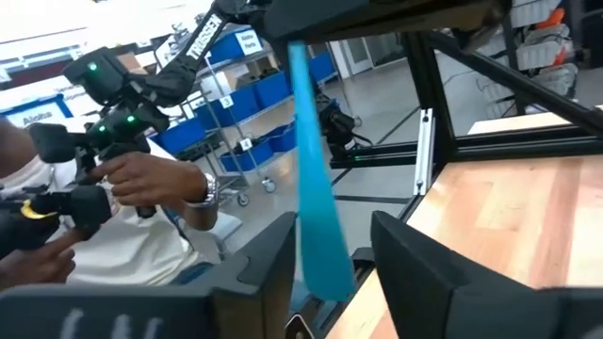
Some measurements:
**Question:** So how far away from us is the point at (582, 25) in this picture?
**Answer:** 2.53 m

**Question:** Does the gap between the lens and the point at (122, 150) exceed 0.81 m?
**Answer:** no

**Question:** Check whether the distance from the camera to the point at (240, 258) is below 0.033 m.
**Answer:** no

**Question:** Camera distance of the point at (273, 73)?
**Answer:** 3.07 m

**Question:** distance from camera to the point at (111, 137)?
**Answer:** 0.42 m

